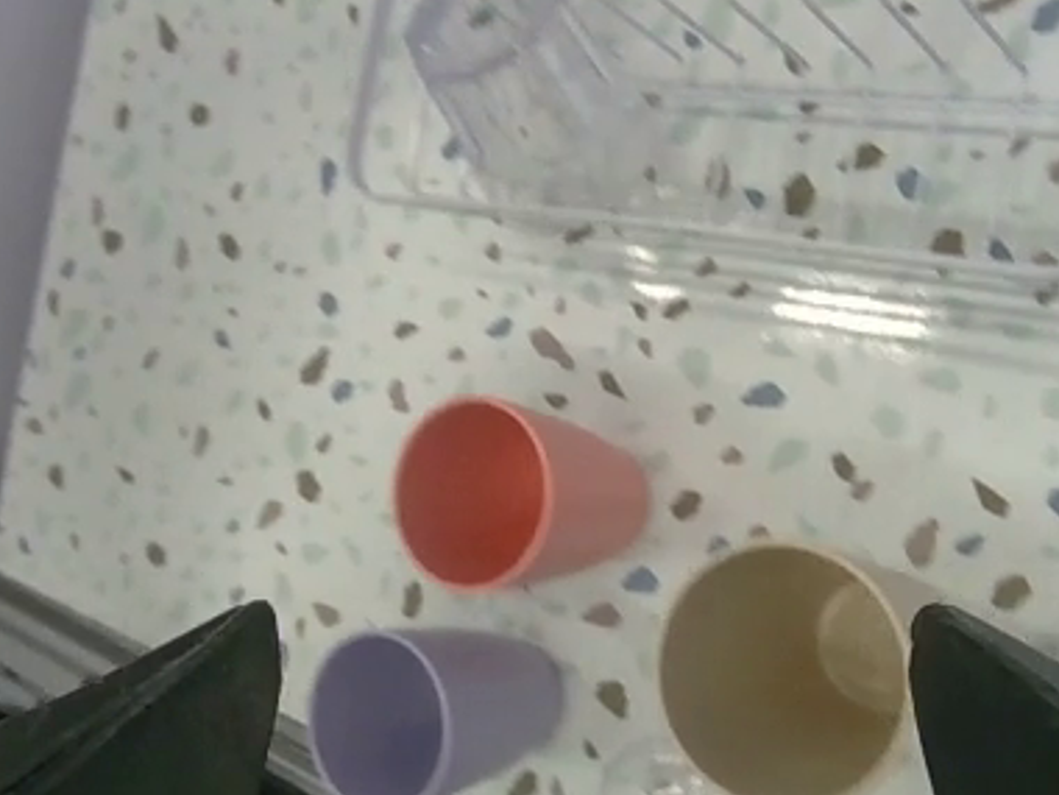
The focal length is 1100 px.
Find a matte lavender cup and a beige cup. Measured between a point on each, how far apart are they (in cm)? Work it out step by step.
Matte lavender cup: pixel (416, 712), depth ≈ 50.5 cm
Beige cup: pixel (787, 704), depth ≈ 40.8 cm
Offset in the image plane ≈ 15.6 cm
Depth offset = 50.5 − 40.8 = 9.7 cm
Straight-line distance = √(offset in the image plane² + depth offset²) = √(15.6² + 9.7²) = 18.4 cm
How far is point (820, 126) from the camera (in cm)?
47.7
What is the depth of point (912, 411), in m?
0.45
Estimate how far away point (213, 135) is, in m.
0.67
